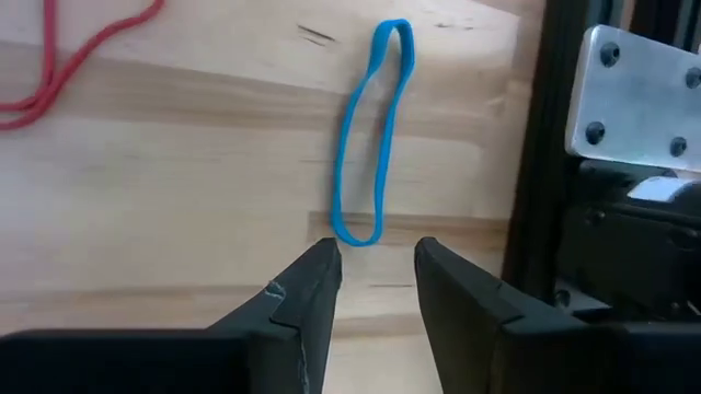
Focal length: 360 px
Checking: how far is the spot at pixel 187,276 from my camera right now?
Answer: 125 mm
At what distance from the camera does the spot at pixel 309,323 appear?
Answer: 62 mm
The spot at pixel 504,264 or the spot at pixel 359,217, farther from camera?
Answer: the spot at pixel 504,264
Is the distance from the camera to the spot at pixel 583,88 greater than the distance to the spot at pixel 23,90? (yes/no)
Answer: yes
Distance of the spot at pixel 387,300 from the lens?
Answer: 152 mm
